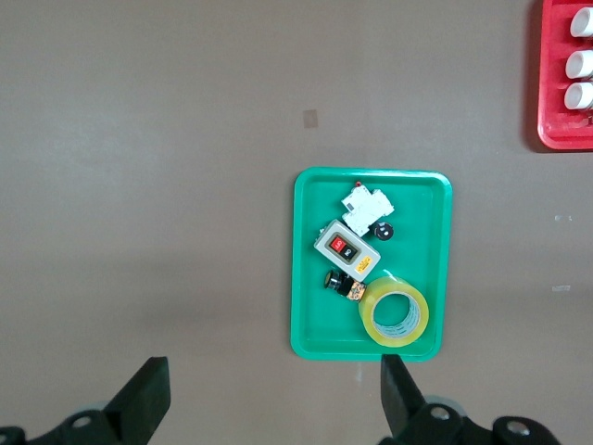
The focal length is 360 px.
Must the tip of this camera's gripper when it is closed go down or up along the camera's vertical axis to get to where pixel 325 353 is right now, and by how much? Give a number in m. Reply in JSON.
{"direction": "down", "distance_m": 0.159}

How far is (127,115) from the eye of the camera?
606 mm

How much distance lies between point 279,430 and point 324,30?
2.346ft

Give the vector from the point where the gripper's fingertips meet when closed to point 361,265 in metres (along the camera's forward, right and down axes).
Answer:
(0.419, 0.111, 0.001)

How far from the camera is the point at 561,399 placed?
66.1cm

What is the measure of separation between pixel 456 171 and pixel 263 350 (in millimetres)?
465

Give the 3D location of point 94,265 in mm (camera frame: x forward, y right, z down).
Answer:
(633, -365, 69)

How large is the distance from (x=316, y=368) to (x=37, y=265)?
53.2 cm

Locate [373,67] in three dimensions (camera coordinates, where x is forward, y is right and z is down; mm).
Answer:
(598, 125, -267)

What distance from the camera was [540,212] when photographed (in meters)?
0.62

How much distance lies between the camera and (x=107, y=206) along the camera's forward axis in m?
0.62

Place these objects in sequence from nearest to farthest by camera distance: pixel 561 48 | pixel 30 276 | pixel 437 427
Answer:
pixel 437 427
pixel 561 48
pixel 30 276

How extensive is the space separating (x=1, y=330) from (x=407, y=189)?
76.9cm

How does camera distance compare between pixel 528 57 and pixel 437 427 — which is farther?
pixel 528 57

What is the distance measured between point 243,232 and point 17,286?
419 mm

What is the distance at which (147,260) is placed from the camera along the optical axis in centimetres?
63.2

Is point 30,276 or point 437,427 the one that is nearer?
point 437,427

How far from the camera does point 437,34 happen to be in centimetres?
59.3

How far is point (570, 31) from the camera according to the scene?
0.59 metres

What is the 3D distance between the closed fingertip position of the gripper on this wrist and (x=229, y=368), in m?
0.54

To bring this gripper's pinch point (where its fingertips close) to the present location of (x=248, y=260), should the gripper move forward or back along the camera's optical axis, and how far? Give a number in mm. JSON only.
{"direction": "forward", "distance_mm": 468}

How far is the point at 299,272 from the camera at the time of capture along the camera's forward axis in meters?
0.61

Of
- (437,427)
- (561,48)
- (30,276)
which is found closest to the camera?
(437,427)

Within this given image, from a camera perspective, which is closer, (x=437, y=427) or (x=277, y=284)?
(x=437, y=427)

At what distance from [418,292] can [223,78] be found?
1.584 feet

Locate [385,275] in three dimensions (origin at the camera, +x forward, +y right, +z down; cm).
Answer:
(63.5, 15.3, 8.7)

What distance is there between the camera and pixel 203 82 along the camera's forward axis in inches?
23.65
